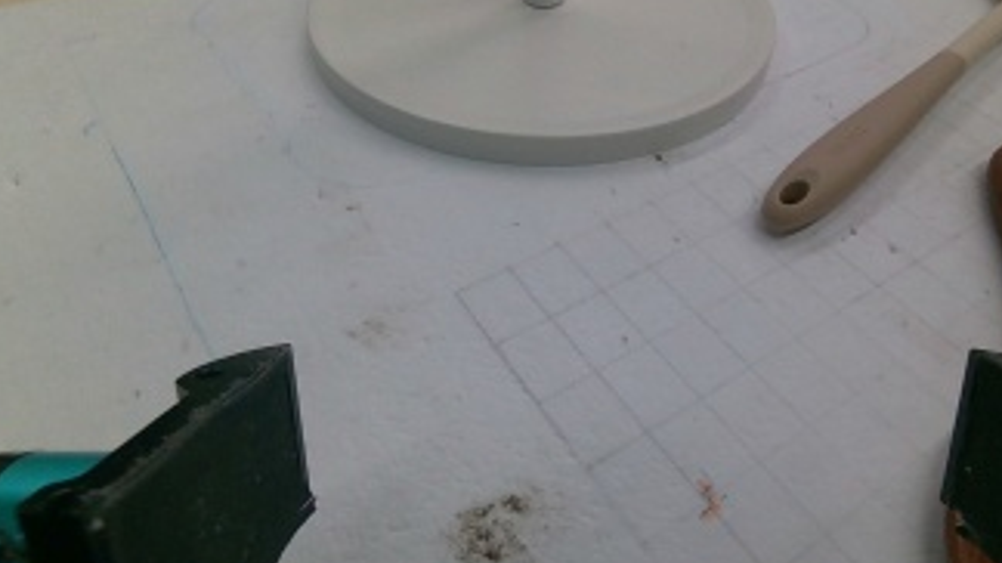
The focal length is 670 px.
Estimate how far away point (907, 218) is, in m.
0.241
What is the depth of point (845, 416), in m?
0.190
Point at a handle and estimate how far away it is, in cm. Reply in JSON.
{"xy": [836, 162], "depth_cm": 23.4}
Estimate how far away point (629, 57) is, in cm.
28.0
